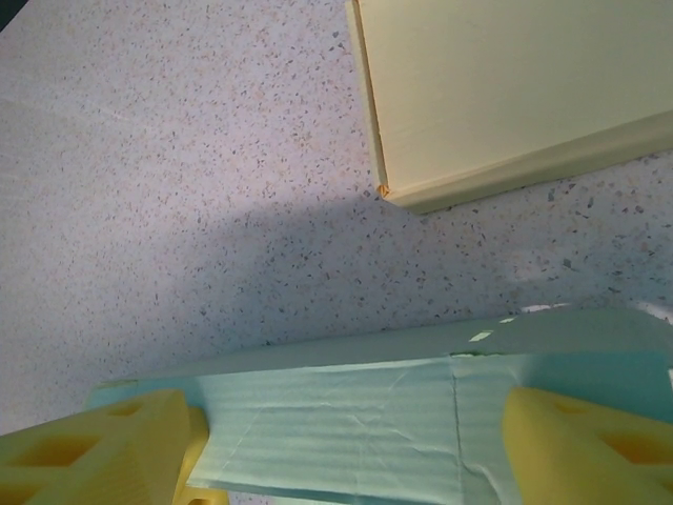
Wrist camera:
The real-world distance between the spot at pixel (515, 458) and the spot at pixel (2, 195) is approximately 72 cm.
For the spot at pixel (2, 195) versus the spot at pixel (475, 366), closer to the camera is the spot at pixel (475, 366).
Measured in 3D, the distance from the spot at pixel (562, 93) to the spot at pixel (488, 148) is 3 cm.
Checking the spot at pixel (562, 93) against the spot at pixel (444, 417), the one with less depth is the spot at pixel (444, 417).
Relative to the camera, the spot at pixel (358, 219) is deeper than the spot at pixel (515, 458) by 16 cm.
The spot at pixel (358, 219) and the spot at pixel (475, 366) sit about 15 cm from each other.
